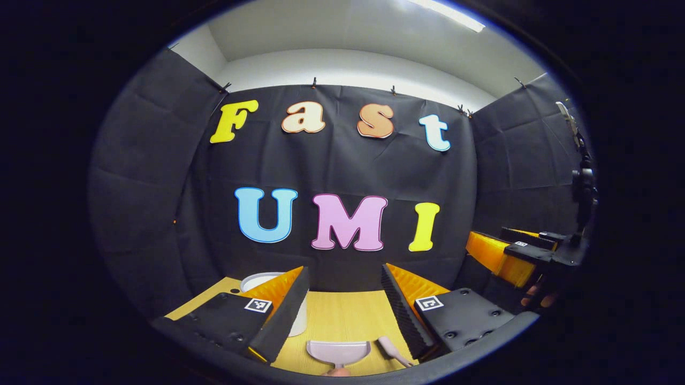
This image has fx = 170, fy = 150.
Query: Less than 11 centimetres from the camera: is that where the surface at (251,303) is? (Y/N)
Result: Y
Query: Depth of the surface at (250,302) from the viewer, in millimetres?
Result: 61 millimetres
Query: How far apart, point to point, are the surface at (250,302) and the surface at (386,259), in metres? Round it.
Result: 0.62 metres
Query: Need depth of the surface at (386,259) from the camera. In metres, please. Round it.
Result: 0.60 metres
